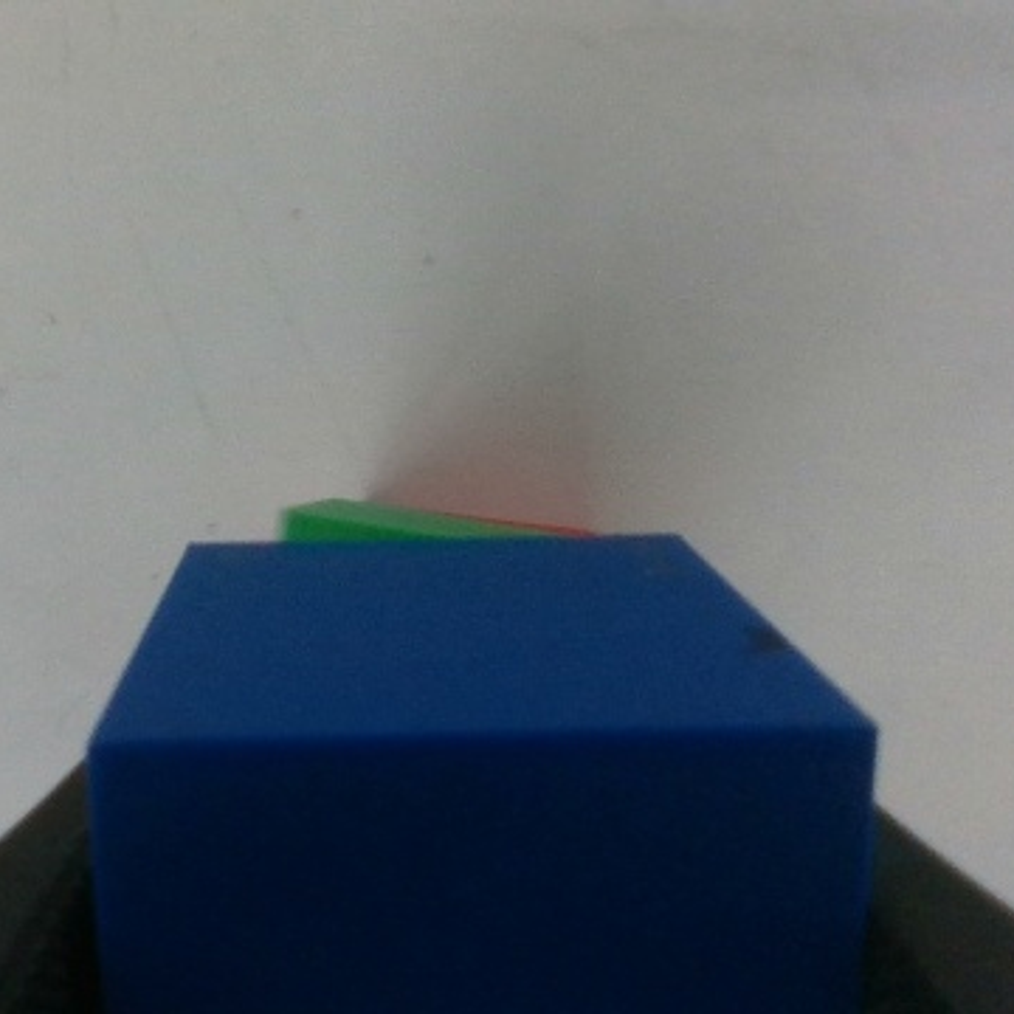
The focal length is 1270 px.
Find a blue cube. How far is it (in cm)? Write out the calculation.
Pixel: (480, 764)
Edges: (91, 774), (871, 774)
Apparent size = 871 - 91 = 780 px
Real size ~ 5.9 cm
Depth = focal length * real size / apparent size = 1270 * 5.9 / 780 = 9.6 cm
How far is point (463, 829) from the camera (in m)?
0.096
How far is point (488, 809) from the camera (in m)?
0.096
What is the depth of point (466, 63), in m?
0.270
